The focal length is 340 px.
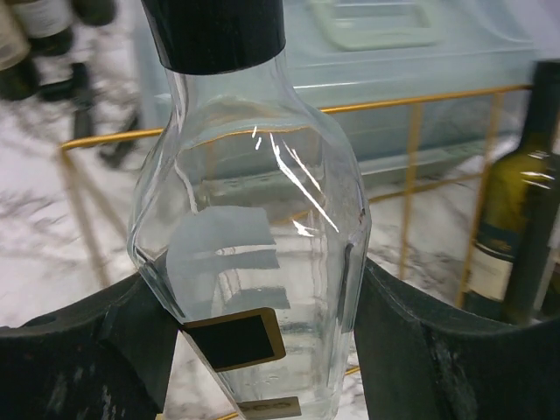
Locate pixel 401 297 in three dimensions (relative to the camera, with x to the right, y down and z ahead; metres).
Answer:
(0.031, 0.022, 0.090)

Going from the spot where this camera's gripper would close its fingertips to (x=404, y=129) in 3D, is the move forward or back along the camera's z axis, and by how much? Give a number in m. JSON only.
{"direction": "forward", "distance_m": 0.174}

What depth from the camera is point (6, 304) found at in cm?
34.8

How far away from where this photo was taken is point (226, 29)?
69 mm

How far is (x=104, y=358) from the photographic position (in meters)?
0.080

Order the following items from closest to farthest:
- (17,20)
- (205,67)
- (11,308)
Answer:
(205,67)
(11,308)
(17,20)

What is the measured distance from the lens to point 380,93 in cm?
26.8

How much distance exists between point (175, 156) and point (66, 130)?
438 millimetres

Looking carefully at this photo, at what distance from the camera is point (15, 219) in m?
0.381

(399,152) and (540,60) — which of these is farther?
(399,152)

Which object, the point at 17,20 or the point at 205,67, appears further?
the point at 17,20

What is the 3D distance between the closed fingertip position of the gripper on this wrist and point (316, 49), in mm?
192

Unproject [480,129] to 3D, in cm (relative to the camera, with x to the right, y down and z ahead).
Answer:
(20.9, -8.8, 35.8)

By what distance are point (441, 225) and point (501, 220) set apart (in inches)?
6.05

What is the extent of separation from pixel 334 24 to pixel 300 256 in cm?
25.3

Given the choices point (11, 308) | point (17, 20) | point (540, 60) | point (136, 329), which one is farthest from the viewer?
point (17, 20)

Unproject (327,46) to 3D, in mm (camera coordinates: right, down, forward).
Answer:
(36, -132, 271)

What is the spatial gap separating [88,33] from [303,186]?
56.4 cm

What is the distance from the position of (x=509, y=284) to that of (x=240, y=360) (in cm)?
32.6

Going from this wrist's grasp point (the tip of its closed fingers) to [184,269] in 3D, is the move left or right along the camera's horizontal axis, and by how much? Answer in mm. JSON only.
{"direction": "left", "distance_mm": 20}

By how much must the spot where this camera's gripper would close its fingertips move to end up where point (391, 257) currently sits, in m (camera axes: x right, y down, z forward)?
(0.146, 0.039, 0.293)

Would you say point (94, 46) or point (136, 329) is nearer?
point (136, 329)

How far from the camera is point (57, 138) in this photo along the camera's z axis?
0.427 metres

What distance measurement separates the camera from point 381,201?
1.550 ft

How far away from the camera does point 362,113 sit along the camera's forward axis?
0.922ft

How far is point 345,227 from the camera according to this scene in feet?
0.329

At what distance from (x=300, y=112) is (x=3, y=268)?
0.413m
